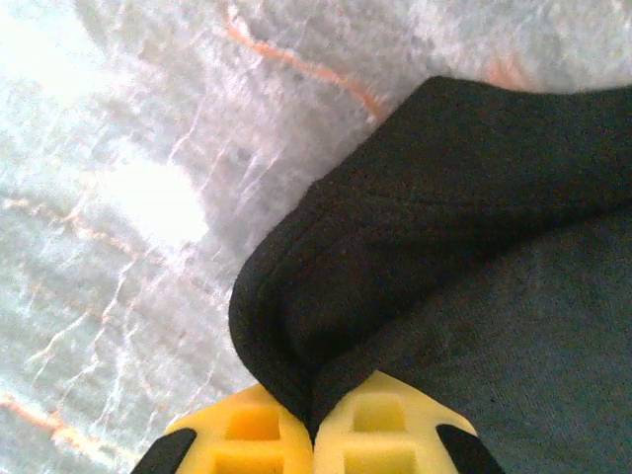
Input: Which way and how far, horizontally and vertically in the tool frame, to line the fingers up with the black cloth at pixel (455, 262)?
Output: right 3.1 cm and up 2.9 cm
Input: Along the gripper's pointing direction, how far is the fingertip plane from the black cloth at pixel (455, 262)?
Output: about 0.7 cm
